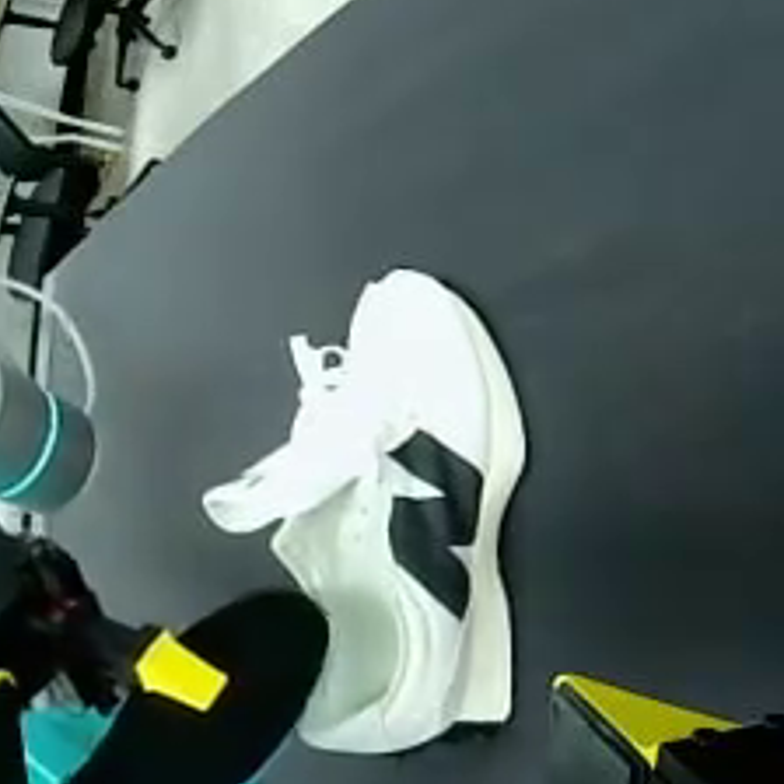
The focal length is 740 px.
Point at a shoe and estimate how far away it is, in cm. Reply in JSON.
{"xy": [390, 477], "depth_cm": 39.2}
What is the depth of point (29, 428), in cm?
53.0
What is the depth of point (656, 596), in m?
0.34
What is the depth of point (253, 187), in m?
0.70
